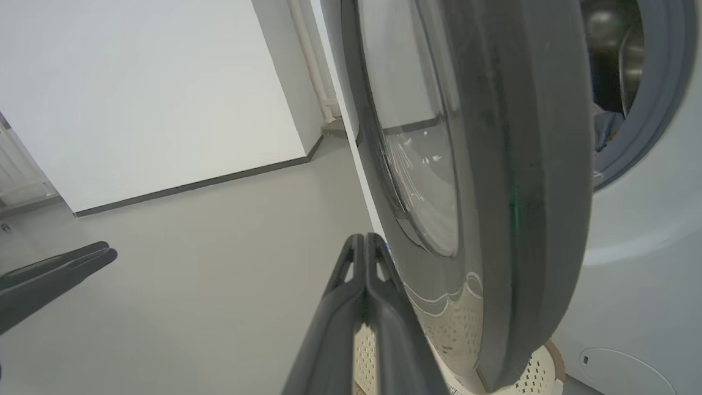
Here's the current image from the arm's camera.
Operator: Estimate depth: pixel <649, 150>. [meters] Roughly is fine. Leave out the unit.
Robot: 0.25
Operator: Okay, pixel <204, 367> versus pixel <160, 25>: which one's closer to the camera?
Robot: pixel <204, 367>
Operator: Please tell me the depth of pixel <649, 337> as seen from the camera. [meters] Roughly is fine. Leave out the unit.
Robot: 0.30
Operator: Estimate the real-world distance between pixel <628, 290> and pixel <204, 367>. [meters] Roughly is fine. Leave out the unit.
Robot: 0.73
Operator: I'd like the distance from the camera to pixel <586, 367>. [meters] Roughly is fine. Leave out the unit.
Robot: 0.39
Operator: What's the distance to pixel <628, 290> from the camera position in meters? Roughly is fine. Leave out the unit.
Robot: 0.30
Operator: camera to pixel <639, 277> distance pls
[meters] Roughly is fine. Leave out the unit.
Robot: 0.28
